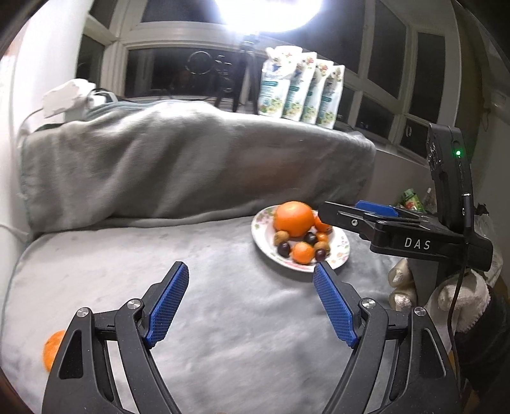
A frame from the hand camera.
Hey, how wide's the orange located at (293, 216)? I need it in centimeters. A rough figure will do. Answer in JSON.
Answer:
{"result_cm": 7}
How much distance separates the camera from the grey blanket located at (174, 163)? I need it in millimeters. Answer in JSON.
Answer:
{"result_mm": 298}
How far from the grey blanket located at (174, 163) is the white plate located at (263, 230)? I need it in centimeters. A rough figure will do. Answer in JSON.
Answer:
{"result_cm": 19}
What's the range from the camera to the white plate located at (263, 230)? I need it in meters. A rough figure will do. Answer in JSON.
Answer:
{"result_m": 0.34}
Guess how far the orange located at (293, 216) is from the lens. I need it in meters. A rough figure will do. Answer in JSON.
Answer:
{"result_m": 0.33}
